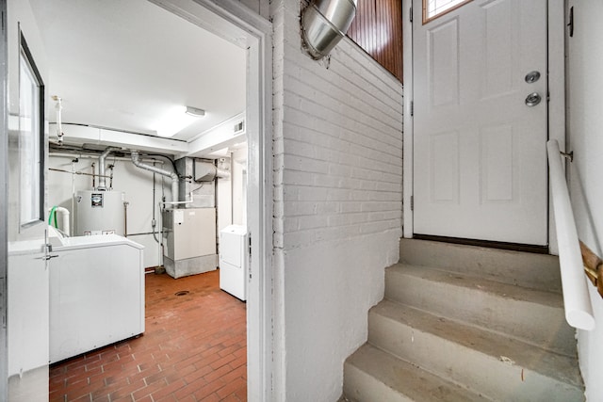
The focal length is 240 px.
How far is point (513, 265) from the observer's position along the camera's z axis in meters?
1.64

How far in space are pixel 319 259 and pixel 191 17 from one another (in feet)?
4.38

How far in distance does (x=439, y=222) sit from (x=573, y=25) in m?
1.40

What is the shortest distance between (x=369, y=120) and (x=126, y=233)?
5.14 meters

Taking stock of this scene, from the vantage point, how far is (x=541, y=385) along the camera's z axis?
113 cm

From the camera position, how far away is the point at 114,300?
2.35 m

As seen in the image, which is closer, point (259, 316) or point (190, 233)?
point (259, 316)

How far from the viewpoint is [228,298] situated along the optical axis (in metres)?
3.52

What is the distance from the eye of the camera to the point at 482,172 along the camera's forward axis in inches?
72.7

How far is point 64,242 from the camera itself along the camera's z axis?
2.25 m

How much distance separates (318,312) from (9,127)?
1435 mm

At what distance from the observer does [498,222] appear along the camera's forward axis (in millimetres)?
1796

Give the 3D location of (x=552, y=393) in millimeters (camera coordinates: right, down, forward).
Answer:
(1154, 888, 1096)

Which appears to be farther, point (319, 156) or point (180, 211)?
point (180, 211)

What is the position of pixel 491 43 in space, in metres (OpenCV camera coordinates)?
(1.44, -1.19, 1.81)

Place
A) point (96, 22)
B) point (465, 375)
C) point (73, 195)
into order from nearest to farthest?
point (465, 375)
point (96, 22)
point (73, 195)

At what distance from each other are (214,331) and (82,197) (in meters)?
3.22

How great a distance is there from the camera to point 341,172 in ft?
5.07

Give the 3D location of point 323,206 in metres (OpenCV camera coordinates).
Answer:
(0.13, 0.03, 1.42)

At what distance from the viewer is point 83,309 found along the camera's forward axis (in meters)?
2.17

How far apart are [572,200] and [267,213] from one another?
1.56 meters

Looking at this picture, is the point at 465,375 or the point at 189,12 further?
the point at 465,375

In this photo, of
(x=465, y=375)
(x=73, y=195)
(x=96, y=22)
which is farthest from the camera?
(x=73, y=195)
